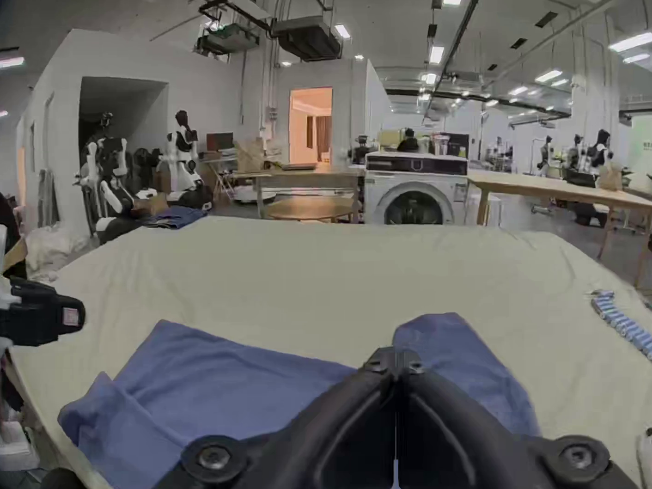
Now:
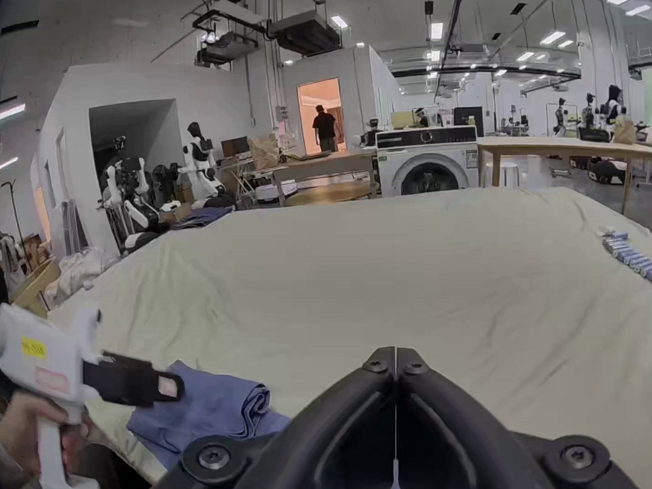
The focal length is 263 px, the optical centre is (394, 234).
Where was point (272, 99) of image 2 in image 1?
[264, 99]
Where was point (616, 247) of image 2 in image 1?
[603, 307]
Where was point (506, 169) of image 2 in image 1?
[489, 203]
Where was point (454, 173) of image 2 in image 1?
[440, 204]
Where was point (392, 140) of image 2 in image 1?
[381, 164]
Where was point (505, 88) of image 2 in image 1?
[494, 118]
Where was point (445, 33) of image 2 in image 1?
[444, 58]
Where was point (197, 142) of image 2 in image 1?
[182, 131]
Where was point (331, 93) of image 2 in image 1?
[323, 101]
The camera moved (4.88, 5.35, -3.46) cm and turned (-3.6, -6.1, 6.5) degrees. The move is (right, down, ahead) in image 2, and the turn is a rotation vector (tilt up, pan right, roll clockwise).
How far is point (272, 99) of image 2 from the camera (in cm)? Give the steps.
In image 1: (264, 99)
Lens distortion: too large to triangulate
Estimated depth ≈ 534.8 cm
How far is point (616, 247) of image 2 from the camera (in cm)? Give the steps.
In image 1: (603, 307)
Lens distortion: too large to triangulate
Estimated depth ≈ 48.4 cm
